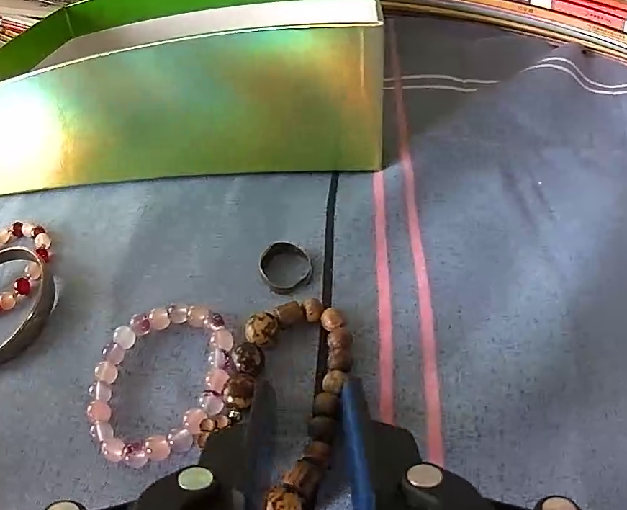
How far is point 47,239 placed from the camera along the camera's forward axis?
191 millimetres

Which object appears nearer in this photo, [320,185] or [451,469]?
[451,469]

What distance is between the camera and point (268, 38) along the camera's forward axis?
0.161 metres

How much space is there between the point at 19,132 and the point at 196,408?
17.9 cm

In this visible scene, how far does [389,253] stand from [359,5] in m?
0.254

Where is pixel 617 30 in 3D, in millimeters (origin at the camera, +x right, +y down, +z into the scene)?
(278, -211, 298)

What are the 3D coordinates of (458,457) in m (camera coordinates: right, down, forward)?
(0.042, 0.057, 0.112)

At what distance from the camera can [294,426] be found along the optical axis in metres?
0.125

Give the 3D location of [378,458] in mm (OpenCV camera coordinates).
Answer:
(13, 42, 84)

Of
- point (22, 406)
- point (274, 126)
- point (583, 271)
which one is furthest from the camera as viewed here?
point (274, 126)

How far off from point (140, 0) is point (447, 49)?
0.851 ft

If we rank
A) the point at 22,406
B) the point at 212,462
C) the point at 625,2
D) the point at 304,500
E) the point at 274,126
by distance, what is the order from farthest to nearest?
the point at 625,2 > the point at 274,126 > the point at 22,406 > the point at 304,500 > the point at 212,462

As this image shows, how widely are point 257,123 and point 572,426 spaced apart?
0.172m

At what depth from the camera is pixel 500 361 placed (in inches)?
5.25

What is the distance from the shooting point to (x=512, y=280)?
0.157 m

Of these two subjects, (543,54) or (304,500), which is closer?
(304,500)

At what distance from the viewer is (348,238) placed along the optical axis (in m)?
0.178

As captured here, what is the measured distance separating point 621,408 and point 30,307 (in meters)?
0.234

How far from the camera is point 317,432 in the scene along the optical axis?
0.394ft

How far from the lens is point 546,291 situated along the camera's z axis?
0.151 m

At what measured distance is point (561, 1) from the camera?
30.8cm

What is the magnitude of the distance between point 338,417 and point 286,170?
124 mm

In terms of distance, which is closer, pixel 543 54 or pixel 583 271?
pixel 583 271
